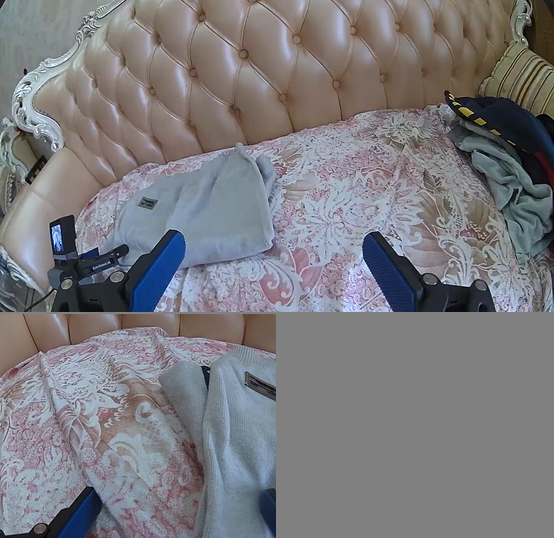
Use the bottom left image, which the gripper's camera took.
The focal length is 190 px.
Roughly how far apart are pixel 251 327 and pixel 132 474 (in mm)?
376

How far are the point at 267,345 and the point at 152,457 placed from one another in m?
0.372

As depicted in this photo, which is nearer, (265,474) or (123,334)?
(265,474)

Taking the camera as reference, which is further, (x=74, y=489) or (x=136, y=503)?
(x=74, y=489)

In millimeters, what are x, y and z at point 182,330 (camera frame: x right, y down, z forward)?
(85, -205, 358)

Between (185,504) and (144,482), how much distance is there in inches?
1.16

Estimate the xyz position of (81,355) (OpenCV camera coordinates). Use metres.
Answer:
(-0.101, -0.119, 0.299)

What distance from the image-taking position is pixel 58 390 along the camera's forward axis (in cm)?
21.4

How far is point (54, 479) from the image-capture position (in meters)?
0.142

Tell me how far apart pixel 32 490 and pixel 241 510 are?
0.160 meters

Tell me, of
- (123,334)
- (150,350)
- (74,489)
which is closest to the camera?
(74,489)

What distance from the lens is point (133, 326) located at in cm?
37.8

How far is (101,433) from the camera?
0.520 feet

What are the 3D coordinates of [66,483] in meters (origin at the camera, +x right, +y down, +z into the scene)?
(-0.059, 0.044, 0.138)

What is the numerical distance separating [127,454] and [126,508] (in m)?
0.044

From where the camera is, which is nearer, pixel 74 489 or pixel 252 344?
pixel 74 489

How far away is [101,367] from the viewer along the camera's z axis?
24.7 cm

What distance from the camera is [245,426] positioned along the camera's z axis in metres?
0.108

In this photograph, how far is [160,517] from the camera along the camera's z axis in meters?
0.099

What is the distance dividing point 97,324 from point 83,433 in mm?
341

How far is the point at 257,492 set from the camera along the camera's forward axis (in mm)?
94

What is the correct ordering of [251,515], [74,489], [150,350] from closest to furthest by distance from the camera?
1. [251,515]
2. [74,489]
3. [150,350]

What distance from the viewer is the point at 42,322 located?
38.8 cm
